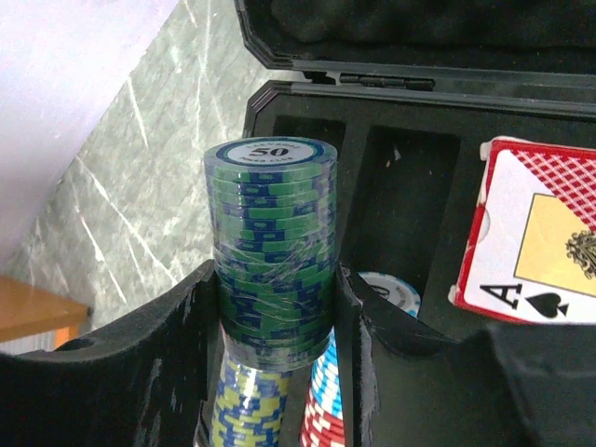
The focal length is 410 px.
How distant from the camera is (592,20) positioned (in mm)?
141

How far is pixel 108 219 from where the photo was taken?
0.346 meters

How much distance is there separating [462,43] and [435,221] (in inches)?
3.00

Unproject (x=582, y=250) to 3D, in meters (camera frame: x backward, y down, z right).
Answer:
(-0.137, 0.009, 0.097)

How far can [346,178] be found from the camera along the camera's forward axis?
0.185 metres

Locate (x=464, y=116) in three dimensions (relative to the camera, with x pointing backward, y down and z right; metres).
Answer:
(-0.163, -0.043, 0.067)

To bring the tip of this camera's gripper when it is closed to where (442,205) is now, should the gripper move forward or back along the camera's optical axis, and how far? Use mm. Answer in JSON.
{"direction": "forward", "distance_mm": 36}

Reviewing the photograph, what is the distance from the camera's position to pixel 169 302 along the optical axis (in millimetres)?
105

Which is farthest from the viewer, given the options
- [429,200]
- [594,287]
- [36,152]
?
[36,152]

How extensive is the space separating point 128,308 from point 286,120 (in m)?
0.223

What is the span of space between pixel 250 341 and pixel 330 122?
112 millimetres

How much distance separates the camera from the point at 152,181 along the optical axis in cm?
32.1

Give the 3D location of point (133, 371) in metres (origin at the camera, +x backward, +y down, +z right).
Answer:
(-0.068, 0.025, -0.028)

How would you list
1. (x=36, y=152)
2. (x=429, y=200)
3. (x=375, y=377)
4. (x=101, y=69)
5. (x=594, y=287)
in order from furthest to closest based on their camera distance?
(x=36, y=152) > (x=101, y=69) > (x=429, y=200) > (x=594, y=287) > (x=375, y=377)

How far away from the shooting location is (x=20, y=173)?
358mm

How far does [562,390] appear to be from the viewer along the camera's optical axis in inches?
1.23

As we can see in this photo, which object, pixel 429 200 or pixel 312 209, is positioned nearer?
pixel 312 209

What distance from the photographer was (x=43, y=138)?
345 millimetres

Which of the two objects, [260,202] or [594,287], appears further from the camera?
[594,287]

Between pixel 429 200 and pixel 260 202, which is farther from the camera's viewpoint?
pixel 429 200

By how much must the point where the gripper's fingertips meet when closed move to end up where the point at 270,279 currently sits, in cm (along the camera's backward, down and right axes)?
(3.1, -0.2, -0.2)

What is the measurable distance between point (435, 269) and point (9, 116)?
0.336 metres

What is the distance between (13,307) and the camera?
13.12 inches

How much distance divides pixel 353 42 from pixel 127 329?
0.162 meters

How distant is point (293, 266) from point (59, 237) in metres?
0.347

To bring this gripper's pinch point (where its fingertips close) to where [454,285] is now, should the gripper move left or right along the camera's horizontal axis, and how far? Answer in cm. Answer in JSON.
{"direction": "right", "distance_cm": 6.8}

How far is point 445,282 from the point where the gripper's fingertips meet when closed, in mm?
68
